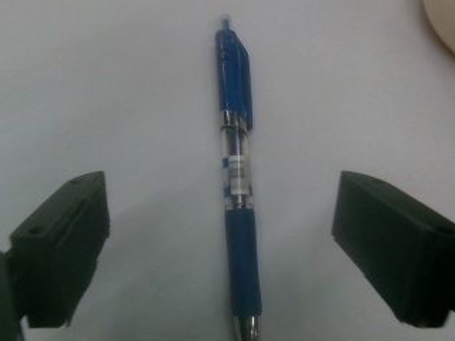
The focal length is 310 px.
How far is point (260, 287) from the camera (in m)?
0.120
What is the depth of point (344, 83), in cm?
15.2
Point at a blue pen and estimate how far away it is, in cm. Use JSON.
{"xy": [240, 191], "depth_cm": 12.8}
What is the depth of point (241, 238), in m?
0.119
